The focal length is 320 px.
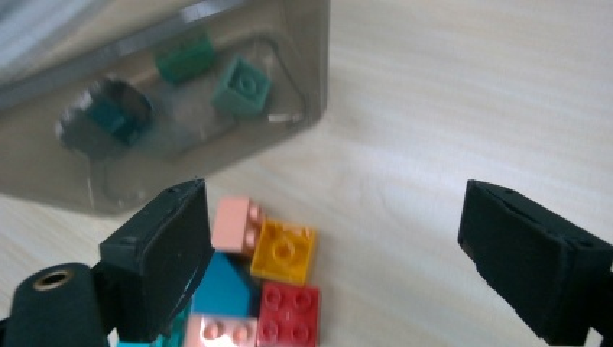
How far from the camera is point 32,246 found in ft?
0.755

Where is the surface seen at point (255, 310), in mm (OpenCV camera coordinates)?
(-28, 75, 171)

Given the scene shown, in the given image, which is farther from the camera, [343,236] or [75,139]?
[343,236]

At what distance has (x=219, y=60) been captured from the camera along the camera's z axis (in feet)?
0.871

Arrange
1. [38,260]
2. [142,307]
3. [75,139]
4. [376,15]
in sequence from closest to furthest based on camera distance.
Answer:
1. [142,307]
2. [75,139]
3. [38,260]
4. [376,15]

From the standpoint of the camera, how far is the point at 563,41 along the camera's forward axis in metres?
0.239

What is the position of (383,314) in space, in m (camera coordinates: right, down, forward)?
(0.044, 0.081, 0.179)

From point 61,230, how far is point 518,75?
36.0cm

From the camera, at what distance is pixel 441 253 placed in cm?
18.8

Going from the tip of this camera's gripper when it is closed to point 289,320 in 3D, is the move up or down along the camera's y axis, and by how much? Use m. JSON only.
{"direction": "down", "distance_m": 0.072}

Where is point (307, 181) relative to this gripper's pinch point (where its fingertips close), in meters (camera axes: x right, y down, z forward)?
(-0.008, -0.001, 0.108)

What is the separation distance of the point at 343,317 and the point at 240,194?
105mm

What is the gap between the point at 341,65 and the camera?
0.854 feet

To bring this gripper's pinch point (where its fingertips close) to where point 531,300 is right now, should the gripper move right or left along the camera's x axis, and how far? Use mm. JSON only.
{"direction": "right", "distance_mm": 40}

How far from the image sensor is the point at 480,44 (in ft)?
0.819

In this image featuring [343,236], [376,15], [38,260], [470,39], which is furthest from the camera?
[376,15]

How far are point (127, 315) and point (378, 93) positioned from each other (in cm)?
22.2

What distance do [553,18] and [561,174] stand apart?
5.52 inches

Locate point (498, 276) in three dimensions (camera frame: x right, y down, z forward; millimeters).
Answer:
(48, 26, 79)

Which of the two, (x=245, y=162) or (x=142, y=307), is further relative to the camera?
(x=245, y=162)

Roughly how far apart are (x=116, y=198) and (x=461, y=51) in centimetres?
28.3

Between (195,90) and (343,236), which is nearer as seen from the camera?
(343,236)

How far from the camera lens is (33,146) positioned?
0.467 ft

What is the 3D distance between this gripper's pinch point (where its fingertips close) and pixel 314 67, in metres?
0.094

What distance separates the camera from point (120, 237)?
2.51 inches

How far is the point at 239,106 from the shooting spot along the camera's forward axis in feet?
0.781

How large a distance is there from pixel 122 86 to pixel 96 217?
0.100 meters
